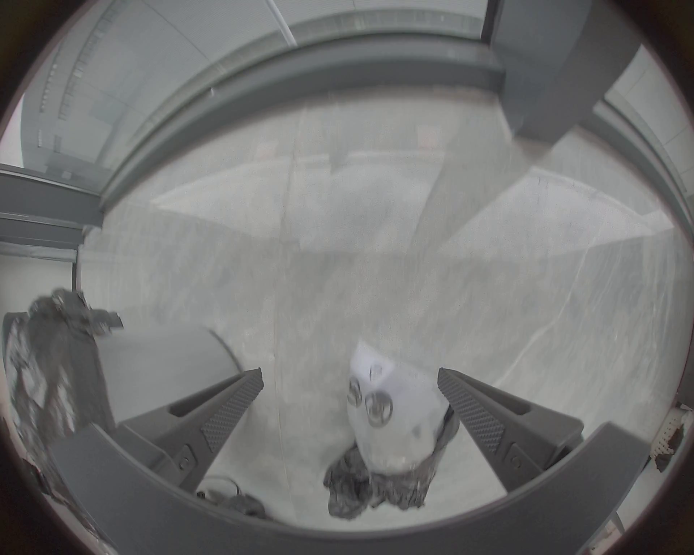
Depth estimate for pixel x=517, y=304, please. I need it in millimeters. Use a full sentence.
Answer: The range from the camera to pixel x=517, y=304 is 148 mm.
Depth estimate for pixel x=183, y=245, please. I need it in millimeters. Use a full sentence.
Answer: The range from the camera to pixel x=183, y=245 is 241 mm.
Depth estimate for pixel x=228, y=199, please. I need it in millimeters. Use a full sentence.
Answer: The range from the camera to pixel x=228, y=199 is 219 mm.
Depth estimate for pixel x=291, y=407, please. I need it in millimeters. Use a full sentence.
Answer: The range from the camera to pixel x=291, y=407 is 203 mm.
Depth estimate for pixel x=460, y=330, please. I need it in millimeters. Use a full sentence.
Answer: The range from the camera to pixel x=460, y=330 is 163 mm.
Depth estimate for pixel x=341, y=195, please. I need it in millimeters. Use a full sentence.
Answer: The range from the camera to pixel x=341, y=195 is 185 mm.
